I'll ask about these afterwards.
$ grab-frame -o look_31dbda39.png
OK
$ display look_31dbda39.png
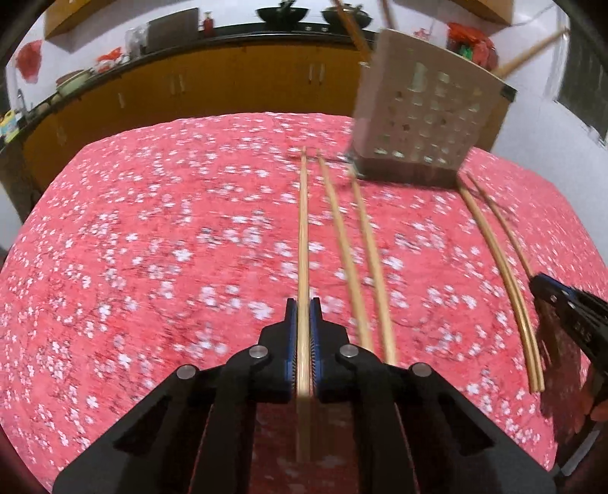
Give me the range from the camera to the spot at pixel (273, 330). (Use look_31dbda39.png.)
8.7cm.
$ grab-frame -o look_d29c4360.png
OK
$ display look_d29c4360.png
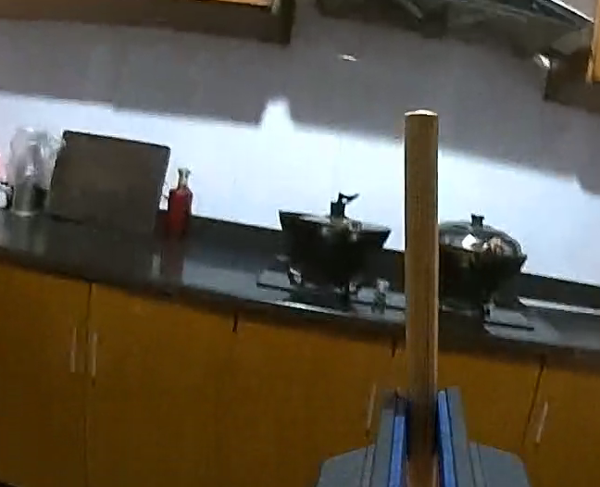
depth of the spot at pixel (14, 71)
190.0cm.
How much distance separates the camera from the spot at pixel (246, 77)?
184.9cm.
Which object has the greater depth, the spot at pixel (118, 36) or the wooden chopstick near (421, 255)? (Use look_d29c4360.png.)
The spot at pixel (118, 36).
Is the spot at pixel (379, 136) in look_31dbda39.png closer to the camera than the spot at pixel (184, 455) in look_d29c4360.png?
Yes.
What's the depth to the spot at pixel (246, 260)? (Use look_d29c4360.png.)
167.3cm.
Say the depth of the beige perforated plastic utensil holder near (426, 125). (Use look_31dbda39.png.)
16.7cm.
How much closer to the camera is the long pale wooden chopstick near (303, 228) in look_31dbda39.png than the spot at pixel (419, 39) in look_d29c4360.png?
163.8cm.
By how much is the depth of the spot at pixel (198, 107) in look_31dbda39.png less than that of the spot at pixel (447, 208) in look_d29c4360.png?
78.0cm.
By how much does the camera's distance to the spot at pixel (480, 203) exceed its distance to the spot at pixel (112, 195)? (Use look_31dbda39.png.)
3.3cm.
